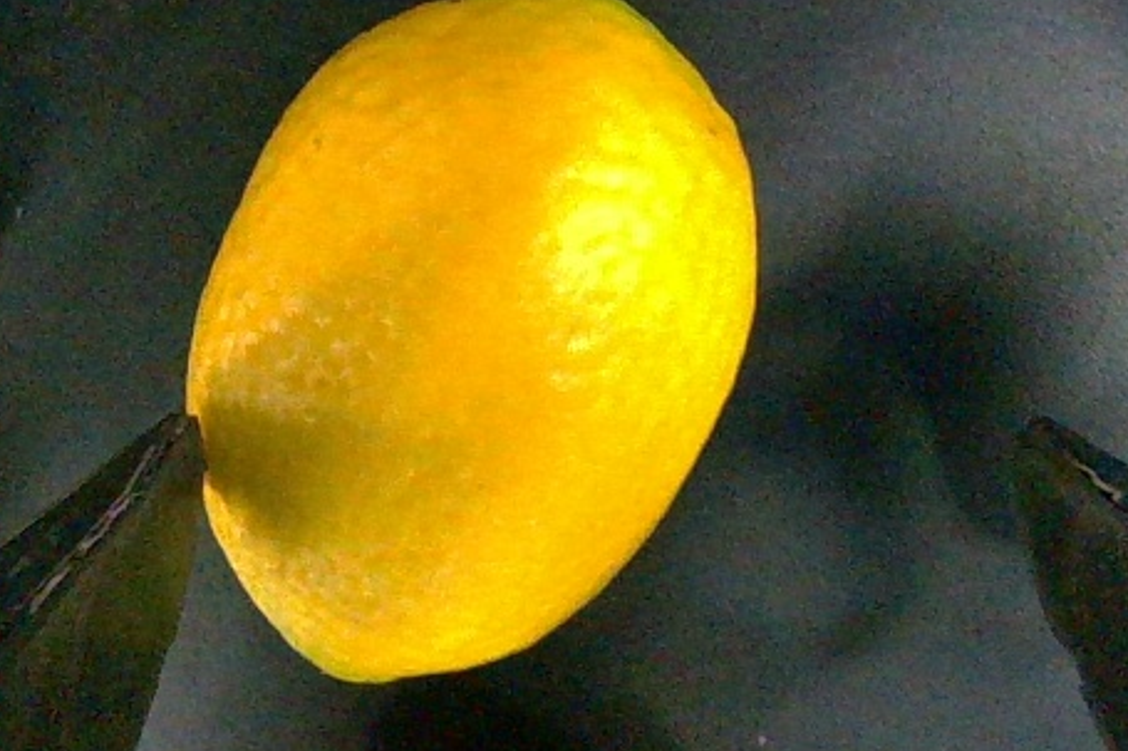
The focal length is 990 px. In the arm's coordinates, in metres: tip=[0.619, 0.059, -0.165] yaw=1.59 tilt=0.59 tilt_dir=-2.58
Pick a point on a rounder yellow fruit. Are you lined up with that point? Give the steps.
Rounder yellow fruit: at (477, 308)
Spot straight below the gripper: (596, 453)
Offset right in the picture: about -0.007 m
Offset up in the picture: about 0.016 m
Picture right, in the arm's axes = (cos(yaw), sin(yaw)) = (cos(1.59), sin(1.59)) = (-0.019, 1.000)
Picture up, in the arm's axes = (-sin(yaw), cos(yaw)) = (-1.000, -0.019)
Move = offset right * picture right + offset up * picture up = -0.007 * (-0.019, 1.000) + 0.016 * (-1.000, -0.019) = (-0.016, -0.007) m
New position = tip + move = (0.619, 0.059) + (-0.016, -0.007) = (0.603, 0.052) m
Length of the move = sqrt((-0.016)^2 + (-0.007)^2) = 0.017 m
Lined up (within 0.02 m)? 0.017 < 0.02, so yes
